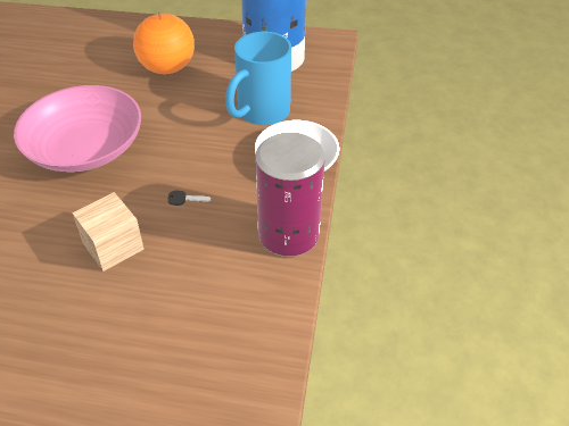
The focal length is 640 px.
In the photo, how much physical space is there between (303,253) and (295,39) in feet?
1.109

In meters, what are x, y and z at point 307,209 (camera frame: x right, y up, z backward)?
(0.022, 0.003, -0.623)

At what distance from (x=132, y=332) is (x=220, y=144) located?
278 mm

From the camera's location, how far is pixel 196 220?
2.322 ft

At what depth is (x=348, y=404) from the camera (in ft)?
5.072

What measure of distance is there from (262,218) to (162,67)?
12.80 inches

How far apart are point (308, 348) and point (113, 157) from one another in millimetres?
320

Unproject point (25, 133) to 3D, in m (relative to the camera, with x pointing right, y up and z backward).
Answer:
(-0.319, 0.098, -0.768)

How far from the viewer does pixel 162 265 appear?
2.185 ft

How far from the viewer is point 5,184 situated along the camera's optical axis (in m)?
0.743

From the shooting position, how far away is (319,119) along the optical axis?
32.55 inches

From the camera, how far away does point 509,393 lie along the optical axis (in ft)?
5.161

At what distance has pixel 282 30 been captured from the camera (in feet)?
2.760

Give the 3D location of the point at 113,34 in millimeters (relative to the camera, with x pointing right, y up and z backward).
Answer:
(-264, 275, -961)

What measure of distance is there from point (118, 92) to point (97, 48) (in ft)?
0.572

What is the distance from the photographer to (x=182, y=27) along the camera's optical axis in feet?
2.793

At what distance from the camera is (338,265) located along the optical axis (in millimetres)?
1825
